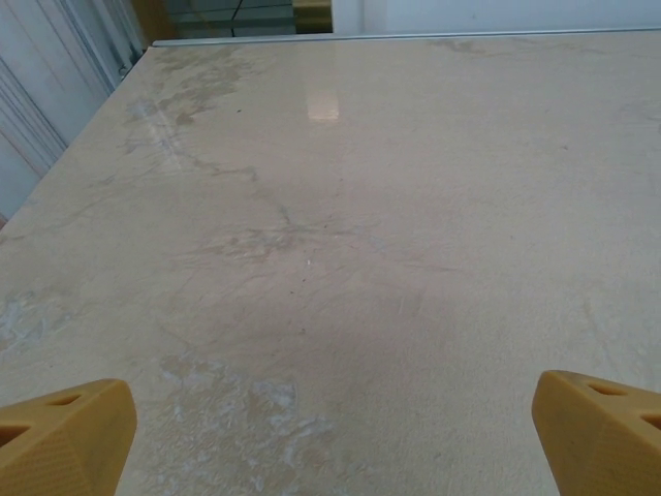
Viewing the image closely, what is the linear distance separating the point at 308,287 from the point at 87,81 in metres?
0.377

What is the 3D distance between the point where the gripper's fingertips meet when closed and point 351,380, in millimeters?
101

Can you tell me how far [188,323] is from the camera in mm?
217

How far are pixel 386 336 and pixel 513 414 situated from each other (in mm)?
65

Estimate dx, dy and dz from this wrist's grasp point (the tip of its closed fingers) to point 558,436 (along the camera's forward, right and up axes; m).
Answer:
(-0.009, 0.049, -0.007)

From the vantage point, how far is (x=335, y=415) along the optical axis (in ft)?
0.592

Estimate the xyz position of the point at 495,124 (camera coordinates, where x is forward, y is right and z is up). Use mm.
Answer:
(298, 126, 90)

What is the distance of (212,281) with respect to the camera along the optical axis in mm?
233

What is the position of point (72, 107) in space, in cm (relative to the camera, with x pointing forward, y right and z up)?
(41.3, -26.3, 14.3)

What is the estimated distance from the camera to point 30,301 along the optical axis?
0.237 meters

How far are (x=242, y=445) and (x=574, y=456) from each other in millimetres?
138

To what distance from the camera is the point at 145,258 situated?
24.9cm

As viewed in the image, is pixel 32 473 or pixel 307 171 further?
pixel 307 171

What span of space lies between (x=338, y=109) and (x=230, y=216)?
134 millimetres

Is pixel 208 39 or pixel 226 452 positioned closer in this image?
pixel 226 452

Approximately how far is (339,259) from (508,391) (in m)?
0.109

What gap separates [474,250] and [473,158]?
8.1 centimetres

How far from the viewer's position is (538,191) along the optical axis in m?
0.252

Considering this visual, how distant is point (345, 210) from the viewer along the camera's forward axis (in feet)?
0.846

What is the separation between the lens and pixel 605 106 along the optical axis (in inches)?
11.74

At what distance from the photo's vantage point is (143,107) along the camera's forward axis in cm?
36.0

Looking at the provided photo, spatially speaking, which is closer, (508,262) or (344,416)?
(344,416)

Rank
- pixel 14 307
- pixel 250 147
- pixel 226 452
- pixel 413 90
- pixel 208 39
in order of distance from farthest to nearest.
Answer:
pixel 208 39 → pixel 413 90 → pixel 250 147 → pixel 14 307 → pixel 226 452

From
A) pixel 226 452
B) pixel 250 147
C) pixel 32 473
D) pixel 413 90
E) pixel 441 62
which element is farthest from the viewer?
pixel 441 62

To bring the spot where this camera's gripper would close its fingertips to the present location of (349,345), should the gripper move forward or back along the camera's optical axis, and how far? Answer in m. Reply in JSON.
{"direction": "forward", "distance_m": 0.107}

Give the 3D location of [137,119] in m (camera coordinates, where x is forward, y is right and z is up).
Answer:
(0.350, -0.165, 0.110)

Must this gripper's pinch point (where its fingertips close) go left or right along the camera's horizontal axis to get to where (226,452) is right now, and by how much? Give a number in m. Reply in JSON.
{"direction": "left", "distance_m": 0.044}
